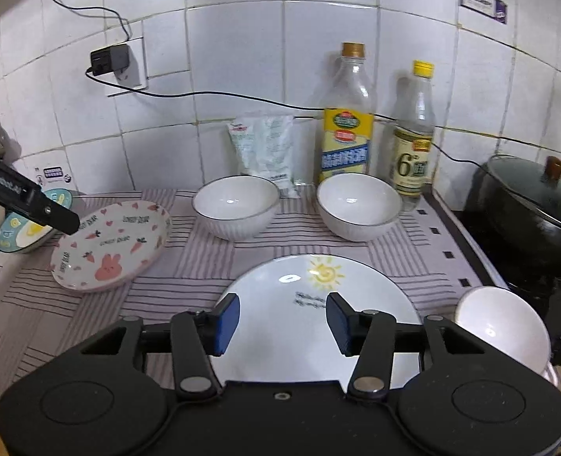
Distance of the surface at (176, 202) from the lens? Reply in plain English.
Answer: The camera is 50.0 cm from the surface at (176, 202).
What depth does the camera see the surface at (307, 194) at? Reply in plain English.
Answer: Looks like 51.2 cm.
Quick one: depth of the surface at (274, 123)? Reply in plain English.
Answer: 44.3 cm or so.
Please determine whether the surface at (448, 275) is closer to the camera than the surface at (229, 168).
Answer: Yep.
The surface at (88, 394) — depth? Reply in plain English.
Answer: Somewhere near 4.4 cm.
